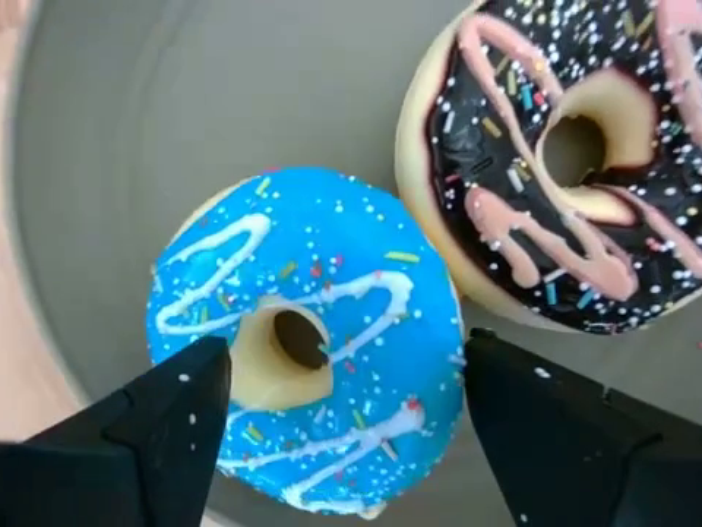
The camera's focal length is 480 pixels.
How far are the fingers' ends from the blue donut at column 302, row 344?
About 14 millimeters.
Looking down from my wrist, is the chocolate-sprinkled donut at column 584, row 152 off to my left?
No.
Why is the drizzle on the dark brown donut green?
The drizzle on the dark brown donut is pink, not green.
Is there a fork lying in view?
No, there is no fork in view.
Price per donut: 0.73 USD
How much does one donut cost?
0.73 USD
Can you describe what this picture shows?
Two iced, sprinkled donuts, one blue and one dark brown, sit on a gray surface, with black gripper fingers on either side of the blue one.
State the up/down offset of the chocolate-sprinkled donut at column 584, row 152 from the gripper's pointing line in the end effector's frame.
It's 41 millimeters up.
